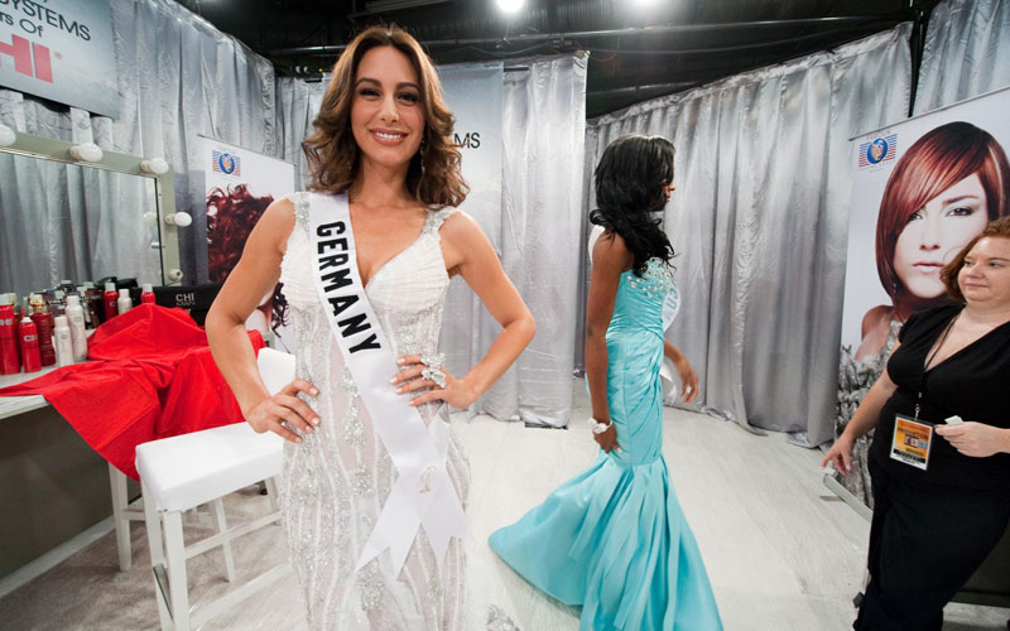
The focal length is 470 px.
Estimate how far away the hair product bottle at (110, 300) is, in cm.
208.4
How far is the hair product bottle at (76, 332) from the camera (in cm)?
181.3
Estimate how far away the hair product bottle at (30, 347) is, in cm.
167.5
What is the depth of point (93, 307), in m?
2.055
